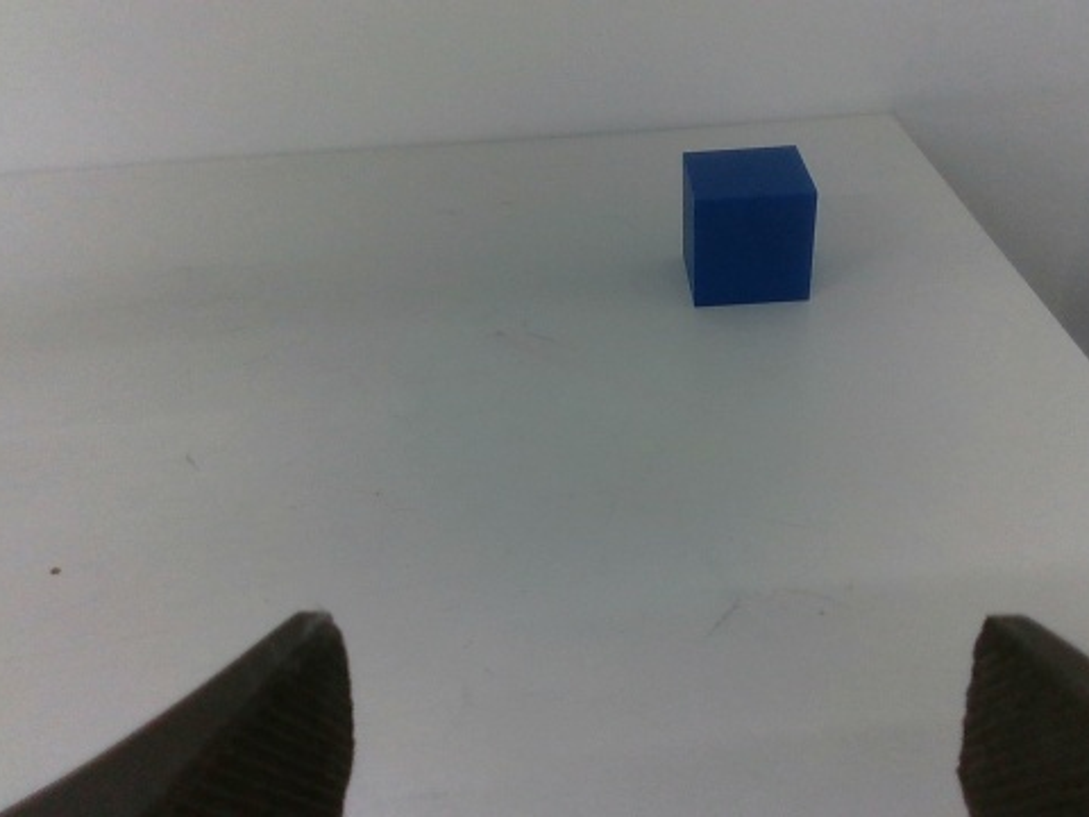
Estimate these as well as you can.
the blue cube at (749, 194) aperture needed:
5.4 centimetres
depth at the blue cube at (749, 194):
42.2 centimetres
